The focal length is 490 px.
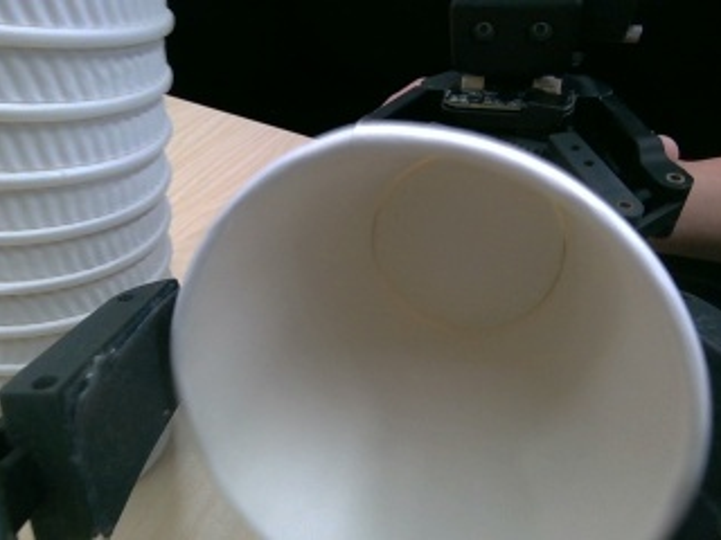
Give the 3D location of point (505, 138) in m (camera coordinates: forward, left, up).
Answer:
(0.183, -0.054, 0.049)

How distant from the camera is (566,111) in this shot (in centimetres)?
17.6

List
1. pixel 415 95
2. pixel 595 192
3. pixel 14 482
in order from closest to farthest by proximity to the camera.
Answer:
pixel 14 482
pixel 595 192
pixel 415 95

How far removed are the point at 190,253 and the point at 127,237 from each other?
19.7 centimetres

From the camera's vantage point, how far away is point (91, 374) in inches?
2.33

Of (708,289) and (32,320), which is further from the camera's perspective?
(708,289)

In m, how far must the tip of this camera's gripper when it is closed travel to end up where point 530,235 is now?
0.042

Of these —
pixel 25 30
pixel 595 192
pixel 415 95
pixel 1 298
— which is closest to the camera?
pixel 25 30

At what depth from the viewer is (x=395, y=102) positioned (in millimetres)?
196

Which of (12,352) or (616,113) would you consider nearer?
(12,352)

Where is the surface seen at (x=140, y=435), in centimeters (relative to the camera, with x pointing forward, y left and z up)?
(6.9, 3.2, -2.4)

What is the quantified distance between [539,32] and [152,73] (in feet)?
0.422

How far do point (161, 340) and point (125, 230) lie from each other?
0.069 m

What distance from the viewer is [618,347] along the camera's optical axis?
8.7 cm

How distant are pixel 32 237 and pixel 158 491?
12.3 cm

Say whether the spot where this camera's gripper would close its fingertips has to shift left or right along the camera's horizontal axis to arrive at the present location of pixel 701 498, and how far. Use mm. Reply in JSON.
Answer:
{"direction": "right", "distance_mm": 35}

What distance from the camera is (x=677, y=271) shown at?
390mm

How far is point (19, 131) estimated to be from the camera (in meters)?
0.101

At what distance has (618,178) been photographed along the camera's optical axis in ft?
0.496

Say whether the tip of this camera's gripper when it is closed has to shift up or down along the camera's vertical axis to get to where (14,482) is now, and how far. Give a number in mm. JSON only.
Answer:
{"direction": "down", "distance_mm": 18}

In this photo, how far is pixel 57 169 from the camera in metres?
0.108

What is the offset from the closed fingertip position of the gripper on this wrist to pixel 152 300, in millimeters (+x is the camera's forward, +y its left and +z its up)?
(-37, 40, 2)

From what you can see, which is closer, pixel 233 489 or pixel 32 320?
pixel 233 489

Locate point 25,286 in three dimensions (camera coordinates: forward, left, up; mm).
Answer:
(118, 83, -4)

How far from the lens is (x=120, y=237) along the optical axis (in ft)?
0.430

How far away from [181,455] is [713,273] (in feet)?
1.315

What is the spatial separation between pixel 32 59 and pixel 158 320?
0.213 feet
